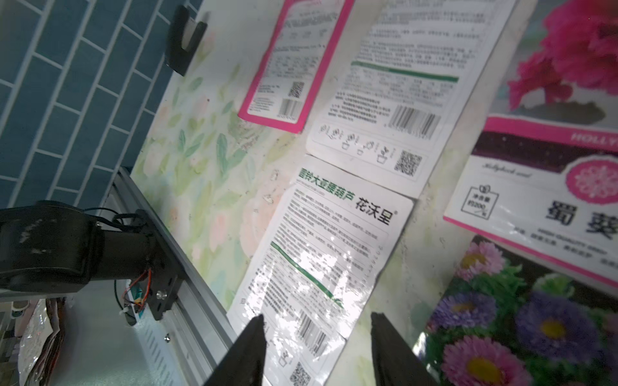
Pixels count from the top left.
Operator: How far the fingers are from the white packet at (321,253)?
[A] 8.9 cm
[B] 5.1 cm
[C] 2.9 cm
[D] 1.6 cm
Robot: A
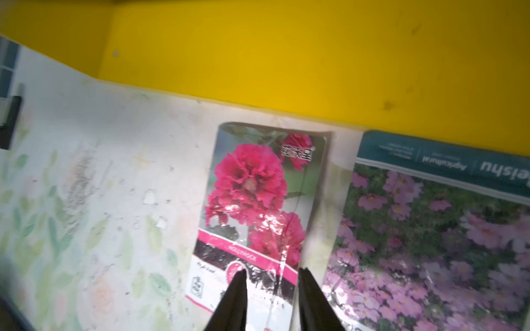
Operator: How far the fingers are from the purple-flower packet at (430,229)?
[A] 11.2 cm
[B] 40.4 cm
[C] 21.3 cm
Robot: A
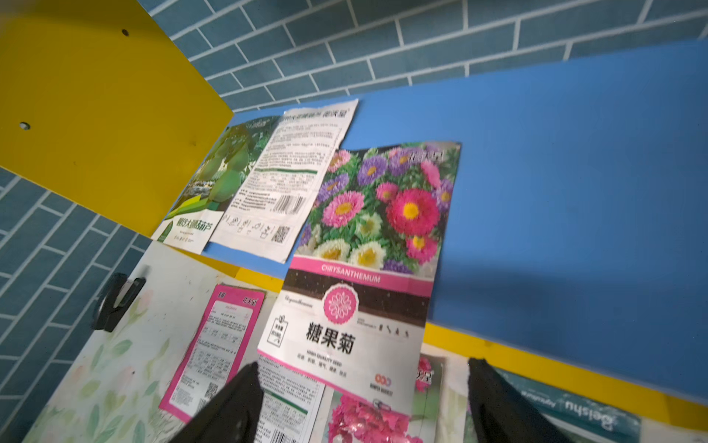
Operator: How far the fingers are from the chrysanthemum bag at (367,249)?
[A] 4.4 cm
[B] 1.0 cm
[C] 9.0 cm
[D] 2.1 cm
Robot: C
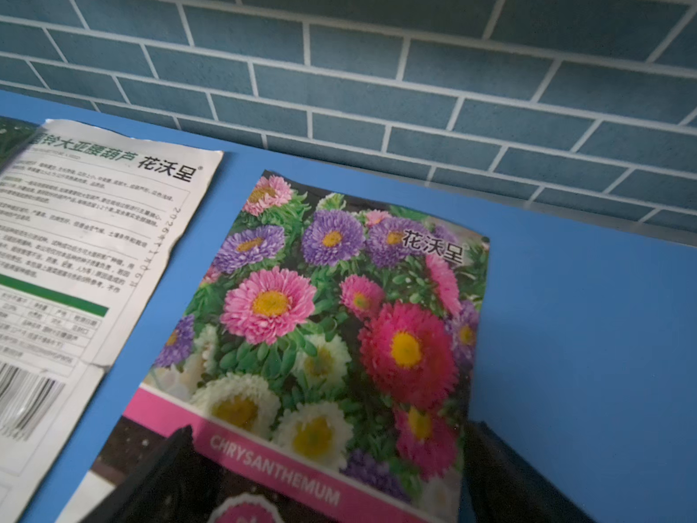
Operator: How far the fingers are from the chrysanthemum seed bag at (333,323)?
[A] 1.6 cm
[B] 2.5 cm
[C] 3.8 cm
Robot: C
